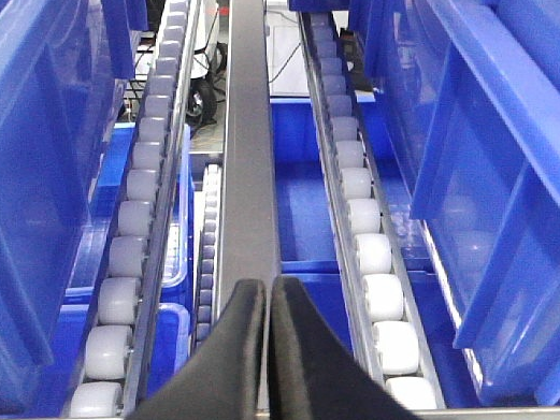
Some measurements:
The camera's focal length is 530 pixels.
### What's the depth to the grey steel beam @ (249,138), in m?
Maybe 0.42 meters.

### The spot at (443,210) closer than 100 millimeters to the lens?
No

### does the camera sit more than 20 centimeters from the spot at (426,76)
Yes

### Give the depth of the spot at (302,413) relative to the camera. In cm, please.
That's 7 centimeters.

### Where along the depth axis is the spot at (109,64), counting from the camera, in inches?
Its depth is about 17 inches.

